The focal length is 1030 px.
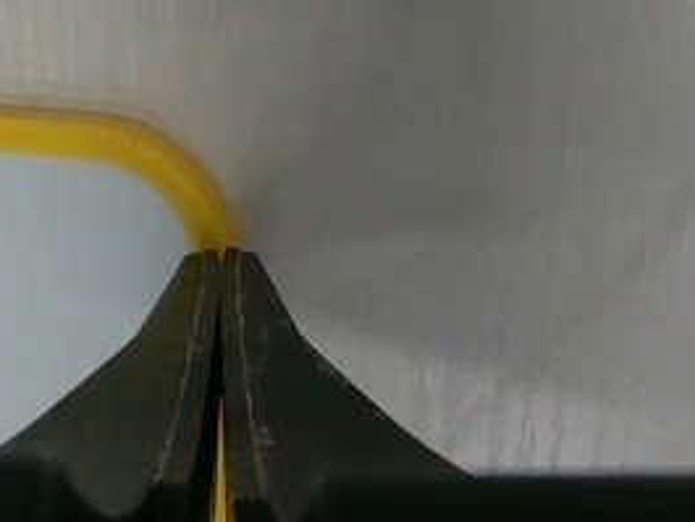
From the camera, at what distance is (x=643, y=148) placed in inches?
5.19

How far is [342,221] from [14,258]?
5.6 cm

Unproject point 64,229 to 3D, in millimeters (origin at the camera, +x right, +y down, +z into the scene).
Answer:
(-45, -5, 157)

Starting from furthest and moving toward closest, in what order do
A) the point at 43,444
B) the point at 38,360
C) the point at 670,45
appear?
1. the point at 38,360
2. the point at 670,45
3. the point at 43,444

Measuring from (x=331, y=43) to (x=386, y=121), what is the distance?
1.3 cm

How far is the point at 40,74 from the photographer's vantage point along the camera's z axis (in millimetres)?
146

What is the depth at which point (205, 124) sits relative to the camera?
144 millimetres

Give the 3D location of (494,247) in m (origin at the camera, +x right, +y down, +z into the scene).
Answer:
(0.019, -0.002, 0.142)

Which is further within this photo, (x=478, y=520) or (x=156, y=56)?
(x=156, y=56)

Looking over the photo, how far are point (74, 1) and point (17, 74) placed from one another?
16 millimetres

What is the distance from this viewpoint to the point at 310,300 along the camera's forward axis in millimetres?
153

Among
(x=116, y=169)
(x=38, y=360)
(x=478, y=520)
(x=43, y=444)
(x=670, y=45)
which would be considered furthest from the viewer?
(x=38, y=360)

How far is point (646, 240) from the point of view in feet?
0.45

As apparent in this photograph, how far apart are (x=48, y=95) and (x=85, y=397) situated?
70 mm

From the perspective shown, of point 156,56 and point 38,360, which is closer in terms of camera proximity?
point 156,56

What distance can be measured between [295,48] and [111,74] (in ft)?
0.09

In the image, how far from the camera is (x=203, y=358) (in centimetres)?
10.4

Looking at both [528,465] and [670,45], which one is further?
[528,465]

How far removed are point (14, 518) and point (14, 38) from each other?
0.13 metres

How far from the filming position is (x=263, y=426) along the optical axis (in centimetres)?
8.7

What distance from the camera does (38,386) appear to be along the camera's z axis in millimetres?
173

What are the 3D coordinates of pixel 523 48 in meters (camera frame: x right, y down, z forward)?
(0.022, -0.027, 0.129)

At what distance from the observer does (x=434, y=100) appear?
13.5 cm
